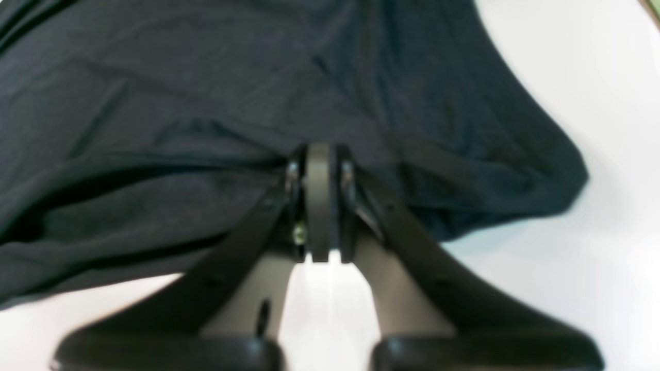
The surface at column 477, row 267 has a depth from the camera of 5.3 in.
The surface at column 80, row 85 has a depth from the camera of 8.9 in.
The surface at column 168, row 73 has a depth from the camera of 8.2 in.
The surface at column 306, row 57 has a depth from the camera of 7.3 in.
The surface at column 477, row 188 has a depth from the camera of 5.1 in.
The surface at column 326, row 231 has a depth from the camera of 3.8 in.
The distance of the surface at column 326, row 231 from the surface at column 477, row 267 is about 3.3 in.
